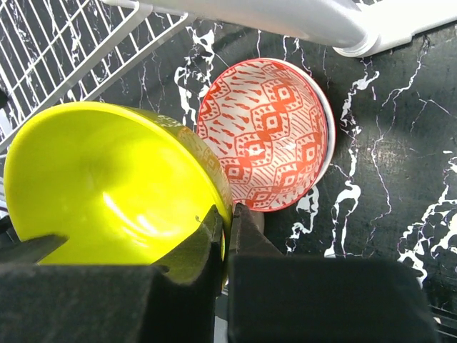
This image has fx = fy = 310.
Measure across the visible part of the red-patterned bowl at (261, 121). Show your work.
True size ≈ 11.5 cm
Opposite edges: (231, 67), (301, 196)
Size in the image = sqrt((301 - 231)^2 + (196 - 67)^2) = 147 px
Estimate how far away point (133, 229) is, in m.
0.188
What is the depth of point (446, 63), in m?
0.227
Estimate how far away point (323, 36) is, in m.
0.149
